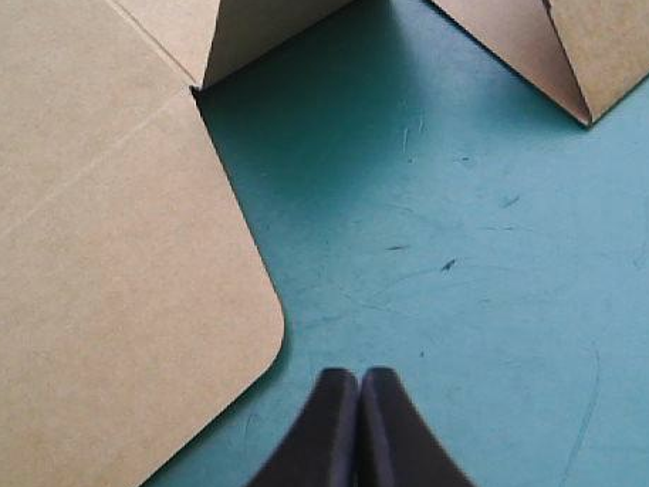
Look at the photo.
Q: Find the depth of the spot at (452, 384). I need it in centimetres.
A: 22.0
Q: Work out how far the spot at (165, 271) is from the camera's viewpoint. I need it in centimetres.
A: 23.9
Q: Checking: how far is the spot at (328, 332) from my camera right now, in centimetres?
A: 23.0
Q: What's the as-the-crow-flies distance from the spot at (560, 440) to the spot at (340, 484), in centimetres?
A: 14.9
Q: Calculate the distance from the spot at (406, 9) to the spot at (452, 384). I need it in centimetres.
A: 14.9
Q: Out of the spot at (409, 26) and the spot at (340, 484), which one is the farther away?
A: spot at (409, 26)
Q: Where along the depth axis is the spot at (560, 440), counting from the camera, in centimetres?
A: 21.2
